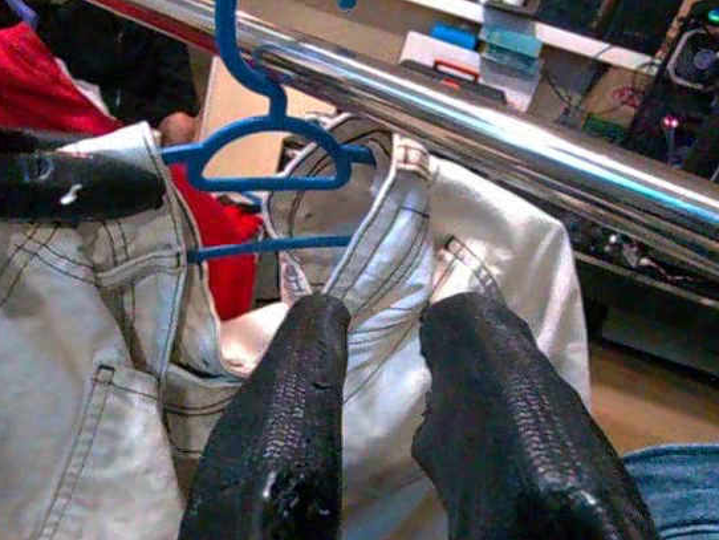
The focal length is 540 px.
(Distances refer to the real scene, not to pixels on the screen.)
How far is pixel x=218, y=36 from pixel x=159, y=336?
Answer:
About 13.4 cm, straight-line.
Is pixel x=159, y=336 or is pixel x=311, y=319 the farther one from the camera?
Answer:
Pixel x=159, y=336 is further away.
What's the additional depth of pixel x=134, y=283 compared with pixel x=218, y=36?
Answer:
My estimate is 5.5 cm.
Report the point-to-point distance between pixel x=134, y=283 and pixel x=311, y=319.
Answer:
It's about 17.6 cm.
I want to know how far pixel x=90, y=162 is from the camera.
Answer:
Approximately 20.5 cm.
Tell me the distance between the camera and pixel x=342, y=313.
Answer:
Roughly 9.6 cm from the viewpoint.
